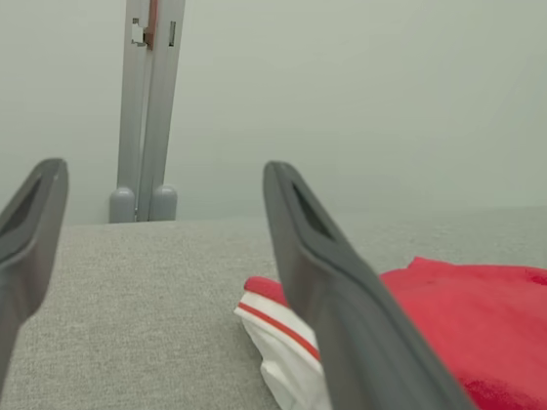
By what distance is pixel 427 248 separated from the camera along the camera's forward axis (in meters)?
0.486

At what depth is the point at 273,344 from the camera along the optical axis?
0.270 metres

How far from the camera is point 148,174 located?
722mm

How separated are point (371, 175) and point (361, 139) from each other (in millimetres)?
81

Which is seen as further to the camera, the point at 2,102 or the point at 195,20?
the point at 195,20

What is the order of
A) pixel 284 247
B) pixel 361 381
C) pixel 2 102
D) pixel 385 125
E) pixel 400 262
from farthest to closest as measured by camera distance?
1. pixel 385 125
2. pixel 2 102
3. pixel 400 262
4. pixel 284 247
5. pixel 361 381

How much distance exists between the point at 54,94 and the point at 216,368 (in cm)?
46.4

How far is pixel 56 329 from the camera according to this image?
0.287 metres

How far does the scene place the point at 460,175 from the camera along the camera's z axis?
3.318 ft

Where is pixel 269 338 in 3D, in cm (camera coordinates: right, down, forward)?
(-0.4, 7.2, 27.6)

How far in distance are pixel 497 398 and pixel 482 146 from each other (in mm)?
860

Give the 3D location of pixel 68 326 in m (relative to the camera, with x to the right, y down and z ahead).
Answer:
(-0.128, 0.079, 0.291)

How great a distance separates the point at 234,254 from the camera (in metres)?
0.408

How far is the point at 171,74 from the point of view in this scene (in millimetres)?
655

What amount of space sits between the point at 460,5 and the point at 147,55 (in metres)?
0.508

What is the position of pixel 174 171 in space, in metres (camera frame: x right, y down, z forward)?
(-0.152, -0.052, 0.738)

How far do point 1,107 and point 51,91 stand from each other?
0.233ft

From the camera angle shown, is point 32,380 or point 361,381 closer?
point 361,381

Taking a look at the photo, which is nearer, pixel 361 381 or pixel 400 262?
pixel 361 381

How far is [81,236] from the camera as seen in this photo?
392 millimetres

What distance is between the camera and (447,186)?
101.4 cm

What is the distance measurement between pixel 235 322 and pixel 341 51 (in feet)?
1.786

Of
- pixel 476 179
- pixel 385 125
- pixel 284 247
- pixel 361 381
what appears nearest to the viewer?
pixel 361 381
